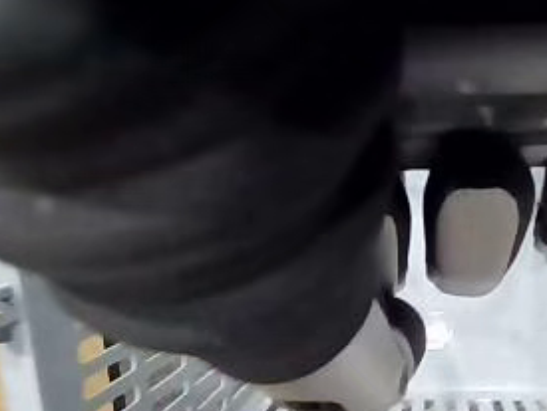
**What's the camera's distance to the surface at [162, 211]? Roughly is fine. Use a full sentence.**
The distance between the lens and the surface at [162, 211] is 0.06 m.

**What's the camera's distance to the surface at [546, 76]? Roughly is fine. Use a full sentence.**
The distance between the lens and the surface at [546, 76] is 0.06 m.

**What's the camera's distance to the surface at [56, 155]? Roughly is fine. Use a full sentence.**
The distance between the lens and the surface at [56, 155] is 0.06 m.

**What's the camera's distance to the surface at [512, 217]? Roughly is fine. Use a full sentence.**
The distance between the lens and the surface at [512, 217] is 0.09 m.

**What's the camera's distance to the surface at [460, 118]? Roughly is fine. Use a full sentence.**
The distance between the lens and the surface at [460, 118] is 0.07 m.

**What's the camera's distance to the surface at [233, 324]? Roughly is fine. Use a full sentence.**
The distance between the lens and the surface at [233, 324] is 0.07 m.

